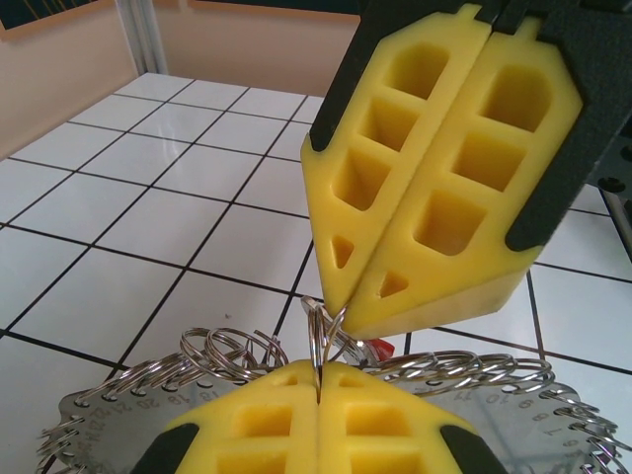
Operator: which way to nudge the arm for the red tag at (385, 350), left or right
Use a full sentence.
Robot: The red tag at (385, 350) lies to the gripper's right.
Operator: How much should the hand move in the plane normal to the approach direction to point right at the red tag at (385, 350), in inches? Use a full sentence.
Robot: To center the red tag at (385, 350) on the tool axis, the gripper moves 2.0 inches right and 5.1 inches down.
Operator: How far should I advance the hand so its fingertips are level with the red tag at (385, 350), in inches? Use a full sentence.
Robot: The approach-axis offset between the TCP and the red tag at (385, 350) is 6.1 inches.
